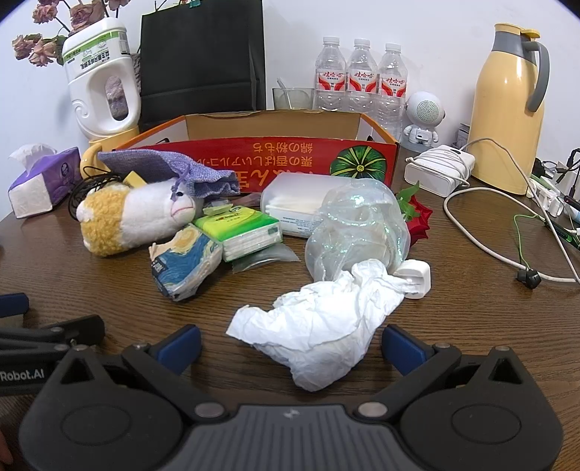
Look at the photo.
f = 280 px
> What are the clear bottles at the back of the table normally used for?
They are normally used for holding drinking water.
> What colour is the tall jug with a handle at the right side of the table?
The jug is pale yellow.
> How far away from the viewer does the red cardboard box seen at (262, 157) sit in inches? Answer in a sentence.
The depth is 11.0 inches.
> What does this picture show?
A black gripper reaches over a dark wooden table cluttered with a crumpled white tissue, a plush toy, small packets, a cardboard box, cables and bottles.
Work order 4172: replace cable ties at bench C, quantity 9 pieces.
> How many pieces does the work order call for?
9 pieces
